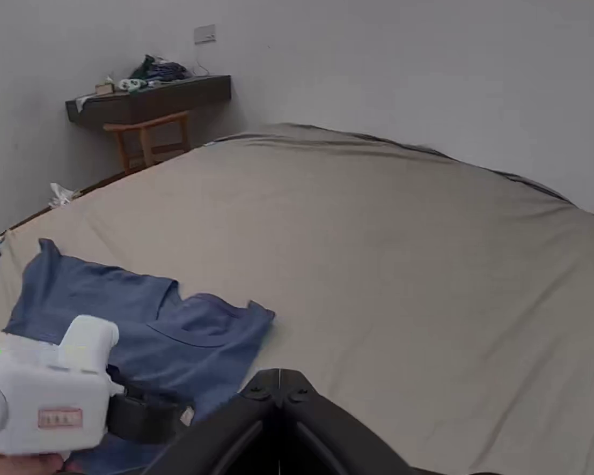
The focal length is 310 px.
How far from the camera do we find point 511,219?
695 mm

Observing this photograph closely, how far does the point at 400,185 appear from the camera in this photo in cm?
82.6

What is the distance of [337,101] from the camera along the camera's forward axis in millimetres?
1244

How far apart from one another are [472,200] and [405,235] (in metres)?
0.333

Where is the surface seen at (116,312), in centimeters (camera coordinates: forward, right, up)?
(40.9, -27.8, -11.5)

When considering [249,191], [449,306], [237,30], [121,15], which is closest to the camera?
[449,306]

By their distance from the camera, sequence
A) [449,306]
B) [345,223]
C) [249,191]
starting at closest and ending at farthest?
[449,306]
[345,223]
[249,191]

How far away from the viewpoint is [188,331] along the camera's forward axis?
14.04 inches

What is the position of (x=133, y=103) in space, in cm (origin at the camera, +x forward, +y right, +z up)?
(108.2, -67.4, 56.9)

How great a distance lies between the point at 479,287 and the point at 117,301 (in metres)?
0.615

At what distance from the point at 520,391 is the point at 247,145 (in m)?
1.093

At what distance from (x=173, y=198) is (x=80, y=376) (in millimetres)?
624

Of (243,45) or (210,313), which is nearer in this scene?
(210,313)

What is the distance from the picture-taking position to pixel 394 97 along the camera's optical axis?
1104 mm

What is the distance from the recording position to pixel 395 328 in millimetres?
405

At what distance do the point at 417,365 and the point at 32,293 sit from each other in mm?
636

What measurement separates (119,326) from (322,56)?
126.6cm

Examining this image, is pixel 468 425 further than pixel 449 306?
No

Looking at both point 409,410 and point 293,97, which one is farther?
point 293,97

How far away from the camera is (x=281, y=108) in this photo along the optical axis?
4.612 feet

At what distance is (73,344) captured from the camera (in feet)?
0.684

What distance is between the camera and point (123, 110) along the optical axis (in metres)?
1.118

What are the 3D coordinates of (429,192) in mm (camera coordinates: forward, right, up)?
(794, 366, 125)
